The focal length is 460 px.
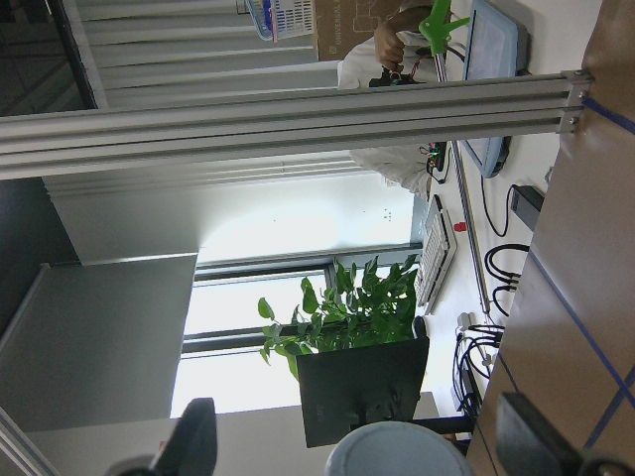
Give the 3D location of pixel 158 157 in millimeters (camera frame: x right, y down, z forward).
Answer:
(-179, -90, 512)

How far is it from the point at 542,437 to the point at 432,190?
1.35 metres

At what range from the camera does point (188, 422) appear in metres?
0.13

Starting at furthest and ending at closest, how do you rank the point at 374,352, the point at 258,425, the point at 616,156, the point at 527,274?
the point at 258,425 > the point at 374,352 > the point at 527,274 > the point at 616,156

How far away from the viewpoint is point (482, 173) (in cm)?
94.3

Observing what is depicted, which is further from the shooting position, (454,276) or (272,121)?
(454,276)

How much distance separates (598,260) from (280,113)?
397 millimetres

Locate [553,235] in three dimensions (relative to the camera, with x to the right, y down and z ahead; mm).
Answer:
(312, -3, 616)

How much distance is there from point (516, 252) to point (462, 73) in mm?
409

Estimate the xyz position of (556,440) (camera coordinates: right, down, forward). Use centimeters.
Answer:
(5.9, 5.0, 11.4)

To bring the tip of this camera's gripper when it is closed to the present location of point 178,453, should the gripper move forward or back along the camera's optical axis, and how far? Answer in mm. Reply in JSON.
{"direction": "back", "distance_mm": 48}

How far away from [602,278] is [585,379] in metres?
0.14

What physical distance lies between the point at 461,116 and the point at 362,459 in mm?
430

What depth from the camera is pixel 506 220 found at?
0.92 meters

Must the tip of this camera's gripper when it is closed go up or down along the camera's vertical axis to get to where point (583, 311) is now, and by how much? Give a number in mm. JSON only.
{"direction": "down", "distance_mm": 33}

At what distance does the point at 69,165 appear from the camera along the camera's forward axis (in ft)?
1.66

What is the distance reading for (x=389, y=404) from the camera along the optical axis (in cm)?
123.8

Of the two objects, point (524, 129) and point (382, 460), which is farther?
point (524, 129)

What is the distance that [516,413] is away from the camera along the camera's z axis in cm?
13.1

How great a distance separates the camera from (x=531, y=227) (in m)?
0.77

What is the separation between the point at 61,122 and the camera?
48.1cm

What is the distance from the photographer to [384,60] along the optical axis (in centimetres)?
124.4

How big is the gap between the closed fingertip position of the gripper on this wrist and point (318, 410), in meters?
1.13

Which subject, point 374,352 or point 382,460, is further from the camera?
point 374,352

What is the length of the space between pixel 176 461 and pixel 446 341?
1386 millimetres

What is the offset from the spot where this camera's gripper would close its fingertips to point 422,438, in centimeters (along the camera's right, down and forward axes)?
(2.9, 2.1, 2.1)

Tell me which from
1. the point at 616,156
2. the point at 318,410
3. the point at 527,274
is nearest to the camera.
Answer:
the point at 616,156
